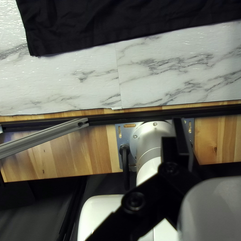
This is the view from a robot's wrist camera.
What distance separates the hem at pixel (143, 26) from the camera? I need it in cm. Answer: 47.2 centimetres
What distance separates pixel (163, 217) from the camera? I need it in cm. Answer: 10.4 centimetres
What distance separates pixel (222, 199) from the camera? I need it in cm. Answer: 6.9 centimetres
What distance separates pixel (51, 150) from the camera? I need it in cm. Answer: 59.2 centimetres
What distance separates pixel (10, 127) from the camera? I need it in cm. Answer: 55.3 centimetres
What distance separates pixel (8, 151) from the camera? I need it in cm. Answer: 44.0 centimetres
